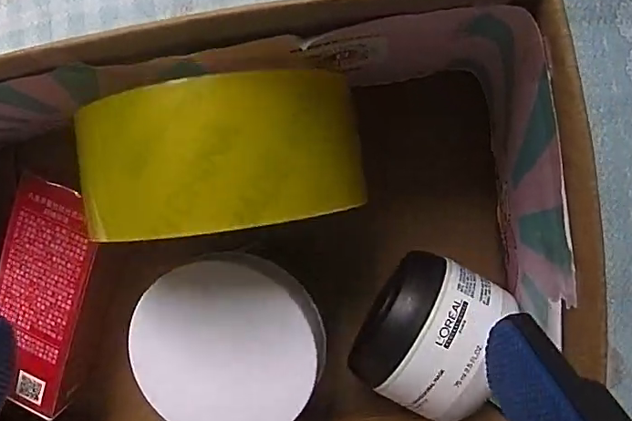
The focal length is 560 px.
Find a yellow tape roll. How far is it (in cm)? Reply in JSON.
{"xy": [223, 168], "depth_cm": 14.8}
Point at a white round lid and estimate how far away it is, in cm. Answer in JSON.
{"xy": [223, 359], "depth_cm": 17.9}
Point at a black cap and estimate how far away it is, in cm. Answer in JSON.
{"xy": [399, 319], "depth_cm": 17.1}
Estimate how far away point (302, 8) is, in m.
0.133
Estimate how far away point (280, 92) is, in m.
0.153
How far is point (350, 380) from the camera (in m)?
0.215
